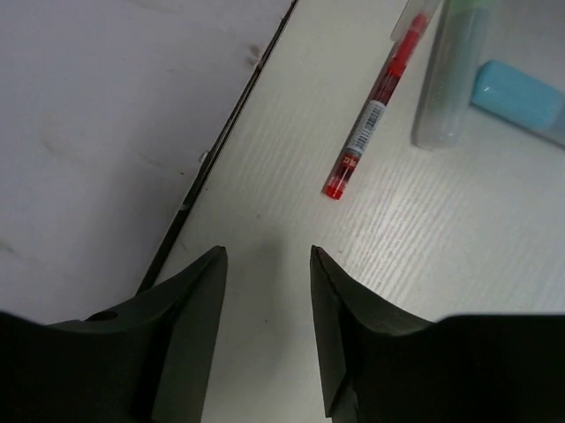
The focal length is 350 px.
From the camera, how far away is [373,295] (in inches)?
3.70

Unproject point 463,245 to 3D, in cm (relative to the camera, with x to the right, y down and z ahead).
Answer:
(10.3, 1.6, 19.7)

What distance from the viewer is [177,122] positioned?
19.2cm

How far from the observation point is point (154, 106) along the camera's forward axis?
192 mm

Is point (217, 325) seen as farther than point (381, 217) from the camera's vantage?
No

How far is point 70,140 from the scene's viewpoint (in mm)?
193

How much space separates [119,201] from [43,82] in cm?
8.0

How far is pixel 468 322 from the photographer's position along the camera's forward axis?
3.4 cm

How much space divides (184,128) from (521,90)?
183 mm

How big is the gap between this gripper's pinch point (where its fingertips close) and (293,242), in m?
0.05

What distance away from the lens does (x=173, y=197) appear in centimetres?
19.4

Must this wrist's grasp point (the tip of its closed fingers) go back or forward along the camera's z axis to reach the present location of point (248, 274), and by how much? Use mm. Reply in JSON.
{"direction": "forward", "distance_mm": 48}

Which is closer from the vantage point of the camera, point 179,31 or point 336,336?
point 336,336

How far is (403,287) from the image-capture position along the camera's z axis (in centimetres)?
19.7

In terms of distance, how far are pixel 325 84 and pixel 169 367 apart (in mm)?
171

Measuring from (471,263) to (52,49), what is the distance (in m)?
0.27

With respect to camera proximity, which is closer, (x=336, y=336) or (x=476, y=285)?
(x=336, y=336)

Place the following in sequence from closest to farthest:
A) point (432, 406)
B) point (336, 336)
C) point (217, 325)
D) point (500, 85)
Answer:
point (432, 406), point (336, 336), point (217, 325), point (500, 85)

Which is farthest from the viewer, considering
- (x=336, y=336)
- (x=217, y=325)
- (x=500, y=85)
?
(x=500, y=85)

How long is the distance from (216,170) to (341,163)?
0.07 m

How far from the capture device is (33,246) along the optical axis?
0.19 m

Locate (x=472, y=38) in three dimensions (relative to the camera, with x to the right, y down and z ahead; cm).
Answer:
(10.4, -9.8, 18.7)

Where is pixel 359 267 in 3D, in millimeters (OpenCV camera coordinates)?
(44, 29, 197)

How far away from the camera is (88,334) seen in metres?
0.04

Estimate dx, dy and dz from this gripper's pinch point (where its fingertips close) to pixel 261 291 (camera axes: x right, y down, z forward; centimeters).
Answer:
(-0.6, 2.6, 4.8)

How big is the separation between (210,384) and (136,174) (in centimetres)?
12.8

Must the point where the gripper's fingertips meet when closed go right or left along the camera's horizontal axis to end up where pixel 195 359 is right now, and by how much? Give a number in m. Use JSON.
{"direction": "left", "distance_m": 0.019}
